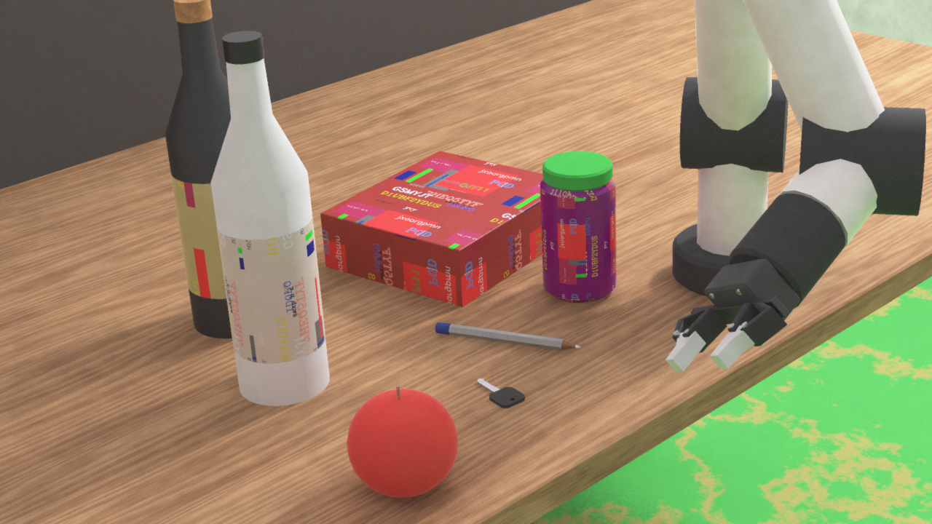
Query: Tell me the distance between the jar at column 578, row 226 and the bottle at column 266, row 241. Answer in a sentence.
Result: They're about 1.0 ft apart.
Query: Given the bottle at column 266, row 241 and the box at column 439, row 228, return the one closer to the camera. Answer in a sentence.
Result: Pretty sure it's the bottle.
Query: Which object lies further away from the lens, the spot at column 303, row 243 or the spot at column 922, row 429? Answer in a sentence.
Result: The more distant is the spot at column 922, row 429.
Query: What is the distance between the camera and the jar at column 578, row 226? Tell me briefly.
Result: Maybe 4.2 ft.
